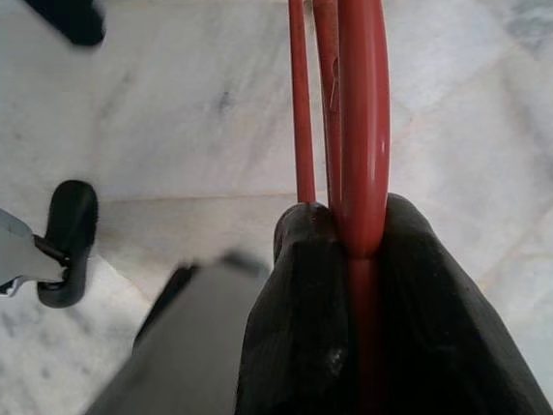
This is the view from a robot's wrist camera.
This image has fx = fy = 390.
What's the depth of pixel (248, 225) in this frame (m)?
0.628
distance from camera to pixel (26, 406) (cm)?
62.2
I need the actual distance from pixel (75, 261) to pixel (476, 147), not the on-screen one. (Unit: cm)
67.2
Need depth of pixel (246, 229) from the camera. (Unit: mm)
628
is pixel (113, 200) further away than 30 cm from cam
yes
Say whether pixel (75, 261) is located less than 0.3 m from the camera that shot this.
no
